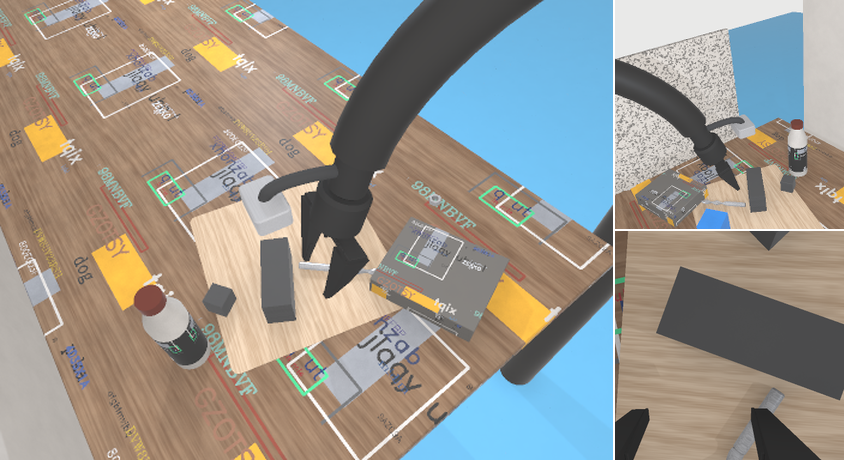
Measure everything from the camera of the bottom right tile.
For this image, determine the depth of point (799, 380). 13.5 centimeters.
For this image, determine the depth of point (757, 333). 13.5 centimeters.
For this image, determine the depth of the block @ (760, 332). 13.5 centimeters.
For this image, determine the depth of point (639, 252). 18.4 centimeters.
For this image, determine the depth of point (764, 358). 13.5 centimeters.
